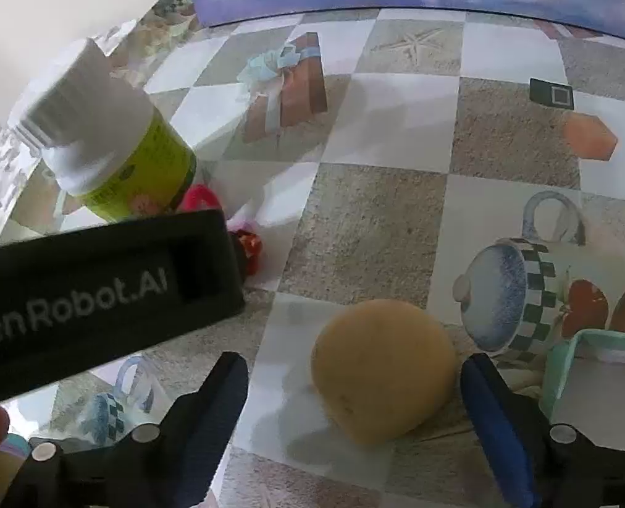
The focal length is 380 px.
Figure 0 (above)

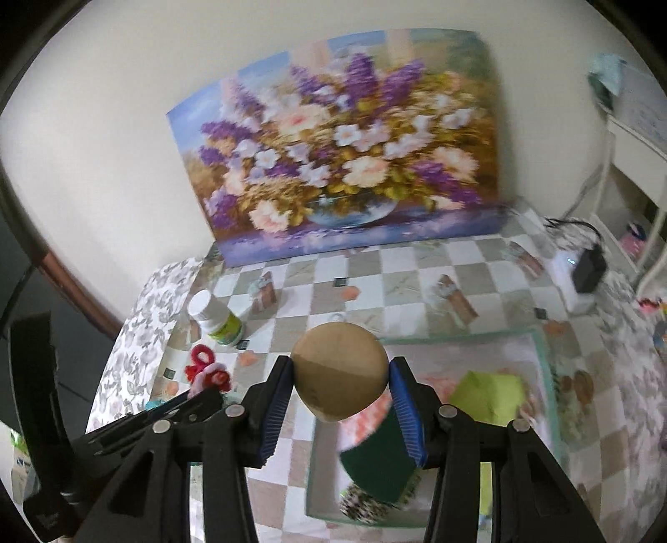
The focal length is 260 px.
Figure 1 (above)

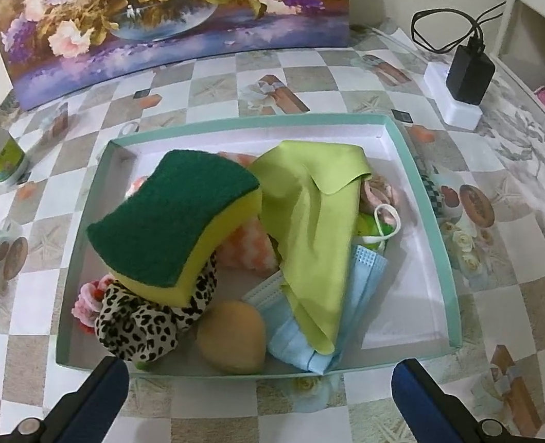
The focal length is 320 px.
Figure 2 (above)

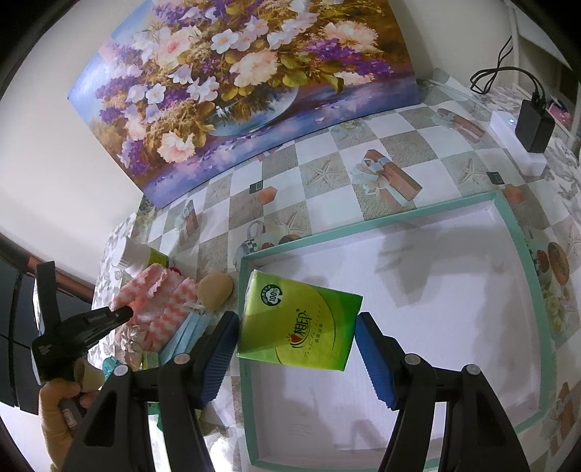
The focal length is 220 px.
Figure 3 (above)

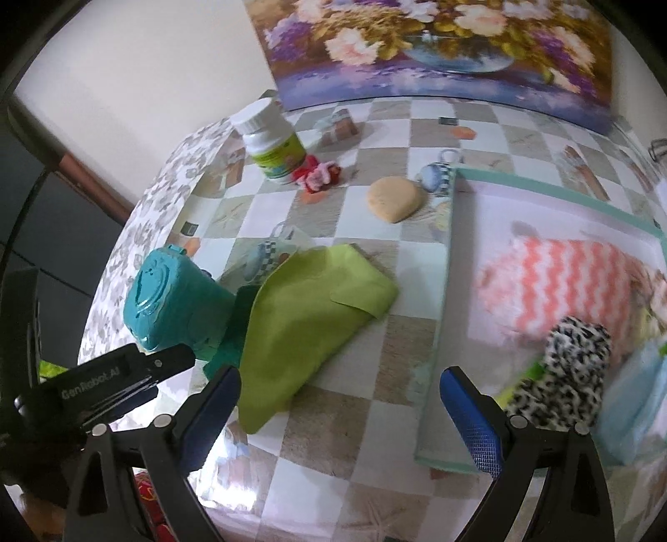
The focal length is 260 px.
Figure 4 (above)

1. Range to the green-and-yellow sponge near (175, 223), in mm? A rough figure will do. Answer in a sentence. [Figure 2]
From where the picture was taken, the green-and-yellow sponge near (175, 223) is about 168 mm away.
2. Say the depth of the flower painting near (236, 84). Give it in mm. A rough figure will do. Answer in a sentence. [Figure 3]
Looking through the camera, the flower painting near (236, 84) is about 261 mm away.
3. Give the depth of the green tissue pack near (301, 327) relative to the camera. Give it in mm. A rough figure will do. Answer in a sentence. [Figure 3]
The camera's distance to the green tissue pack near (301, 327) comes out to 108 mm.
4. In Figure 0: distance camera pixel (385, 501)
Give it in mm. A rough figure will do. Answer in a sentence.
The distance between the lens and pixel (385, 501) is 111 mm.
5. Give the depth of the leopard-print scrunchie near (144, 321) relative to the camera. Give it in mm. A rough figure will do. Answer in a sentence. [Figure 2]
In camera coordinates, the leopard-print scrunchie near (144, 321) has a depth of 157 mm.
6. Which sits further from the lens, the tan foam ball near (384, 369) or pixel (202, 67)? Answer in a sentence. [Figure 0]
Of pixel (202, 67) and the tan foam ball near (384, 369), the camera is farther from pixel (202, 67).
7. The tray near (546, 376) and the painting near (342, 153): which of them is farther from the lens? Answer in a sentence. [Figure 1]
Seen from the camera, of the tray near (546, 376) and the painting near (342, 153) the further one is the painting.
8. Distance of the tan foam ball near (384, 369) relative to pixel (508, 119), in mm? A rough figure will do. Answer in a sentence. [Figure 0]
In the real scene, pixel (508, 119) and the tan foam ball near (384, 369) are separated by 132 mm, point to point.
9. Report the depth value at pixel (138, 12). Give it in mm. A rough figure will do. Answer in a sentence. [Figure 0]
Looking through the camera, pixel (138, 12) is about 383 mm away.
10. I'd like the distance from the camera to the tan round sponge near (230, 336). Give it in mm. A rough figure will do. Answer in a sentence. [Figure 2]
The range from the camera to the tan round sponge near (230, 336) is 178 mm.
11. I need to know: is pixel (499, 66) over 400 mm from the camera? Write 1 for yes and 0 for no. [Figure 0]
0
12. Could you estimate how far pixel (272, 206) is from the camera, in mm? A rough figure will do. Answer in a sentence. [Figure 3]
Pixel (272, 206) lies at roughly 295 mm from the camera.
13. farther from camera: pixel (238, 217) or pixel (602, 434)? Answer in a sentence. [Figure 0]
When pixel (238, 217) and pixel (602, 434) are compared by camera distance, the farther is pixel (238, 217).
